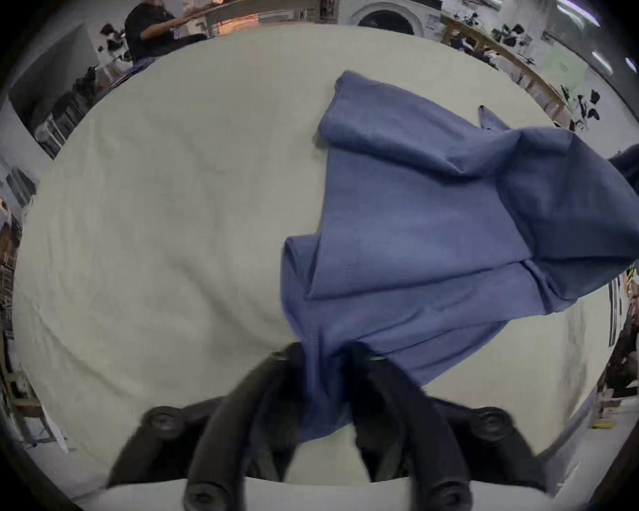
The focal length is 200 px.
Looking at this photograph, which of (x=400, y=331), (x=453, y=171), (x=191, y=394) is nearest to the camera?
(x=191, y=394)

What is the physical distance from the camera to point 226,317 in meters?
0.108

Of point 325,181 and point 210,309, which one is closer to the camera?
point 210,309

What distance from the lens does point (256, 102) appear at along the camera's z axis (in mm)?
168

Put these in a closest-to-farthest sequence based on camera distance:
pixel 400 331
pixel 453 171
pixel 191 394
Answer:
pixel 191 394, pixel 400 331, pixel 453 171

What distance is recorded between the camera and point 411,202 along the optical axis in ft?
0.532

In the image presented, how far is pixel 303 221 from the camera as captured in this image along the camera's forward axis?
0.127 m

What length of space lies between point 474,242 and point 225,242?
211 mm

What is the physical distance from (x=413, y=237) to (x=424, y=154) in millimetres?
84

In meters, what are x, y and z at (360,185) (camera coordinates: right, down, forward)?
(0.036, -0.061, 0.168)

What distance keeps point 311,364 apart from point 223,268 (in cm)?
8.3

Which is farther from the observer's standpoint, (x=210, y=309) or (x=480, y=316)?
(x=480, y=316)

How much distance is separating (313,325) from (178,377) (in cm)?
10.1

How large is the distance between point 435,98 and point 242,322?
33.3 centimetres

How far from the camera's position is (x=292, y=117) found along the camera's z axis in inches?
6.25

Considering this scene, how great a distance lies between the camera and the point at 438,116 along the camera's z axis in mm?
180

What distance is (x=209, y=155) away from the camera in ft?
0.472

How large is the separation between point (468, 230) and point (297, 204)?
0.526 feet

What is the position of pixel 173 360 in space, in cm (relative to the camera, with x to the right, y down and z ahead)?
(-9.6, 6.8, 9.7)

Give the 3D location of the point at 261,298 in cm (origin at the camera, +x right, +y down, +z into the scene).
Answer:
(-3.4, 2.5, 11.2)

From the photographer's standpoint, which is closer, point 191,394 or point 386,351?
point 191,394

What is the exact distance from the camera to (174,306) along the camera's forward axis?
0.107 meters

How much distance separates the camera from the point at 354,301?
0.460 feet
